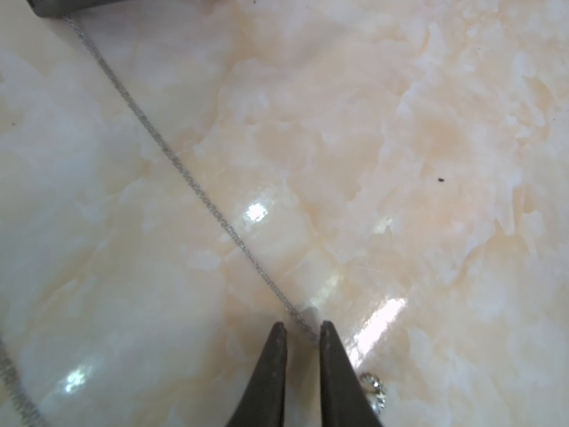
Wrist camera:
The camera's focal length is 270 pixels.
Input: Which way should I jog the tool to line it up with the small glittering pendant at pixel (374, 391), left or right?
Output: Right.
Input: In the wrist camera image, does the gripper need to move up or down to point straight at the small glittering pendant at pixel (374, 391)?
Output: Down.
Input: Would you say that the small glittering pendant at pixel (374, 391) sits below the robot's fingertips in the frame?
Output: Yes.
